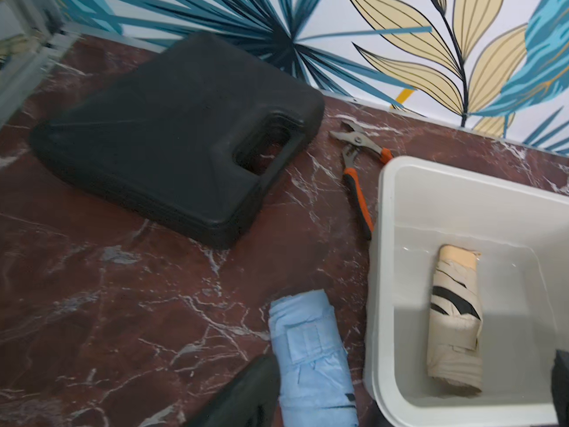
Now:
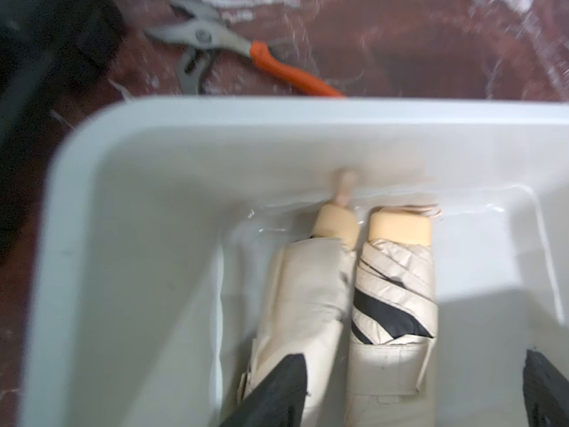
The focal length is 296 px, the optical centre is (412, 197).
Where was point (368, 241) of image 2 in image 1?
[442, 260]
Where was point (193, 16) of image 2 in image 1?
[353, 129]
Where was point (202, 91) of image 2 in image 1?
[353, 165]
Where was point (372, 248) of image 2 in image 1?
[445, 263]
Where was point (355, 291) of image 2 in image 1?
[433, 286]
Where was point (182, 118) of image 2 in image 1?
[419, 164]
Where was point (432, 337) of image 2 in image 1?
[481, 321]
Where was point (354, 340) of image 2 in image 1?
[434, 313]
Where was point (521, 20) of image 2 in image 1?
[520, 163]
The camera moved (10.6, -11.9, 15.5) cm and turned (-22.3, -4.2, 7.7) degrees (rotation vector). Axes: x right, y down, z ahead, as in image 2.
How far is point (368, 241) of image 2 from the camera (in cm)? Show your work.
Same point in image 1: (442, 260)
Lens distortion: small
Corrected for the turn = (442, 260) rotated by (22.3, 4.2, -7.7) degrees = (465, 137)
Shift in y = 137 − 241 = -104 px
Pixels from centre = 137 − 197 = -60 px
Depth = (focal length × move down − pixels from centre × move ahead) / shift = (296 × (-11.9) − (-60) × 15.5) / (-104) = (-3522.4 − (-930)) / (-104) = -2592.4 / (-104) = 24.9 cm
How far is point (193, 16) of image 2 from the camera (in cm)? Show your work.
Same point in image 1: (353, 129)
Lens distortion: small, but non-square pixels can throw off triangulation
Estimated depth ≈ 26.9 cm
